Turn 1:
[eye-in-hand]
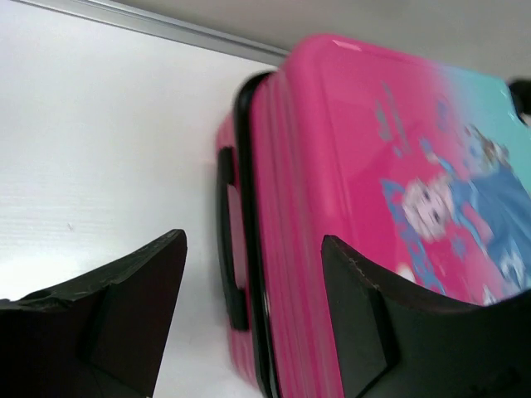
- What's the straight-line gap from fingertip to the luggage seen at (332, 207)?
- ~0.127 m
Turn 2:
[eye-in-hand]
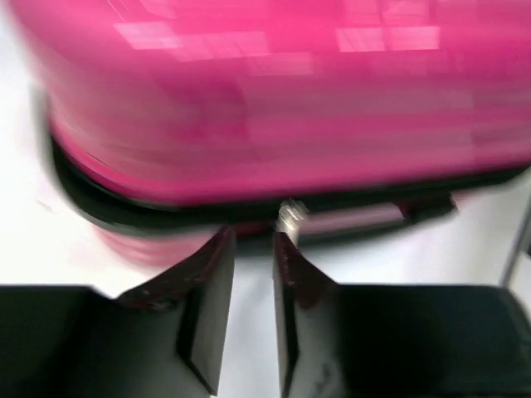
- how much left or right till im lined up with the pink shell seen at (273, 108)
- right by 0.009 m
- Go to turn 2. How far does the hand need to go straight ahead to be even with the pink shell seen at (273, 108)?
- ~0.035 m
